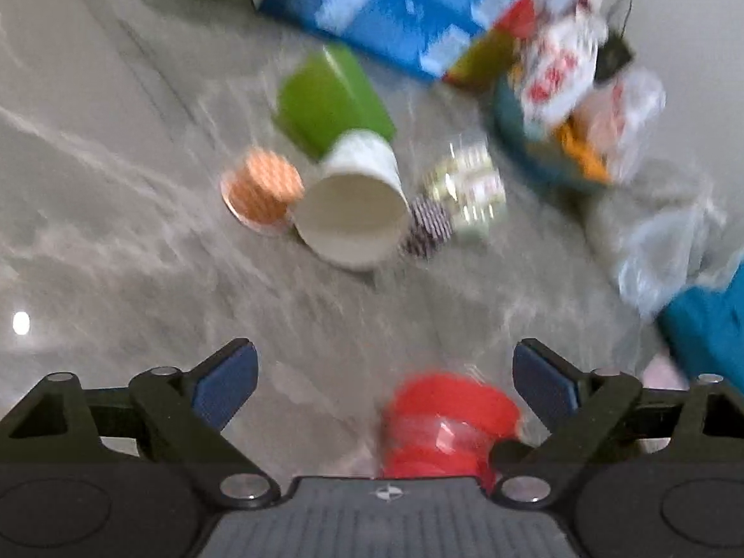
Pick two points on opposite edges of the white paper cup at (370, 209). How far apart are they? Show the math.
Real span ≈ 6.5 cm
Edge pixels: (318, 176), (407, 232)
Span in the image = √((407 − 318)² + (232 − 176)²) = 105 px
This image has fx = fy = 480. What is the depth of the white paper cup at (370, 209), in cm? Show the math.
Distance = focal length × real span ÷ span in the image = 480 × 6.5 ÷ 105 = 29.7 cm
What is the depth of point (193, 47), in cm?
35.8
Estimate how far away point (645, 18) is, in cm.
91.8
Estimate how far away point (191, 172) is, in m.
0.28
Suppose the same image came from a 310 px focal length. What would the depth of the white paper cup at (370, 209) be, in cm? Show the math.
Distance = focal length × real span ÷ span in the image = 310 × 6.5 ÷ 105 = 19.2 cm
